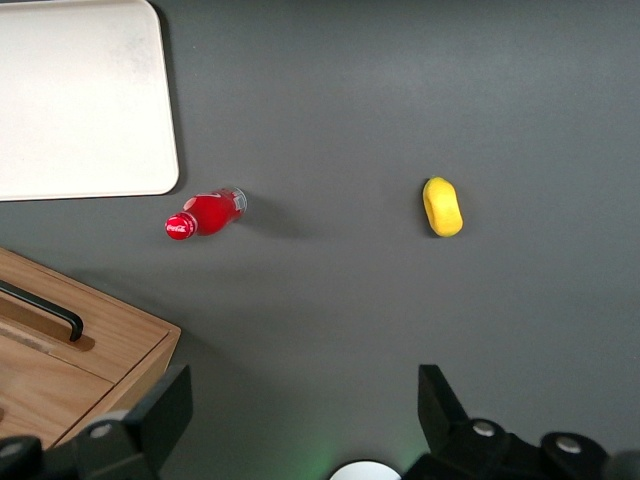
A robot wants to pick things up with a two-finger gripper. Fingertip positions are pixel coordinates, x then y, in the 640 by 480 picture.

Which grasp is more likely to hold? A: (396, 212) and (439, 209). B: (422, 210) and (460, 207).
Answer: B

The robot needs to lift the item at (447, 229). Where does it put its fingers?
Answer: [[419, 211], [460, 203]]

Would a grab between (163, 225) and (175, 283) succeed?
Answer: No

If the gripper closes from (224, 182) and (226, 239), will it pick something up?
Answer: No

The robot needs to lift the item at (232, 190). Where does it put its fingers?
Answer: [[186, 199], [207, 238]]

